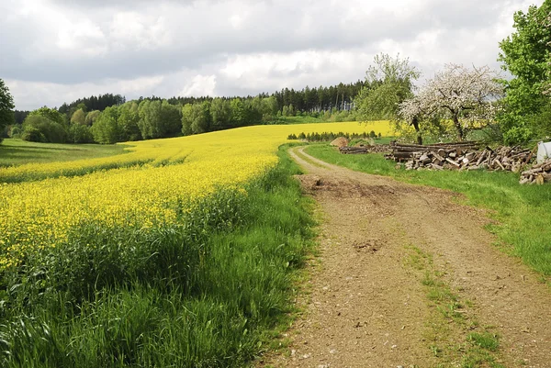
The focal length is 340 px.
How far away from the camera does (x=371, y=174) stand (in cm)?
1894

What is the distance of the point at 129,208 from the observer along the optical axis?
227 inches

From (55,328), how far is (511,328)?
5224 mm

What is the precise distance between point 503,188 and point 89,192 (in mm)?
13319

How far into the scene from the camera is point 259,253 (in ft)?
20.3

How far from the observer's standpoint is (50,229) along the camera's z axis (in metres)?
4.50

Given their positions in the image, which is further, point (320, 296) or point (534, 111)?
point (534, 111)

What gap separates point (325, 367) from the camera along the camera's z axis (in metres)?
3.62

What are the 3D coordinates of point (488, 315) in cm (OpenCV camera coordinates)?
(286, 177, 454)

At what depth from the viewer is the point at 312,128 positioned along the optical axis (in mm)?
76438

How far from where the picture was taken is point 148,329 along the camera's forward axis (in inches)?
148

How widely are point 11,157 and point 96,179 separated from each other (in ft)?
93.2

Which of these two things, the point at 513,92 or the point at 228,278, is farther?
the point at 513,92

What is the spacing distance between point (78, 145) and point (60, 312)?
67714mm

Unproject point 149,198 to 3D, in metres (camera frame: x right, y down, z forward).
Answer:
(-2.66, 0.31, 7.10)

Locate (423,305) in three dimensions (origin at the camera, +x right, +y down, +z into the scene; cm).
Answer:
(214, 175, 486)

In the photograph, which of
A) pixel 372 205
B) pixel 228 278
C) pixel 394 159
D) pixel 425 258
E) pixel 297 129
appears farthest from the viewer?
pixel 297 129

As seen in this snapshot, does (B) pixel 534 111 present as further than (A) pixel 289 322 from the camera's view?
Yes

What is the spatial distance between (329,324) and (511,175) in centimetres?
1327

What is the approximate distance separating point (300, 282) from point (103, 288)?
3.08 m

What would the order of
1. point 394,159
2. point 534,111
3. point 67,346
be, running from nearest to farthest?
point 67,346
point 534,111
point 394,159

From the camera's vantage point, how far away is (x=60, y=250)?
163 inches

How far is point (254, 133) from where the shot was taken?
7156cm
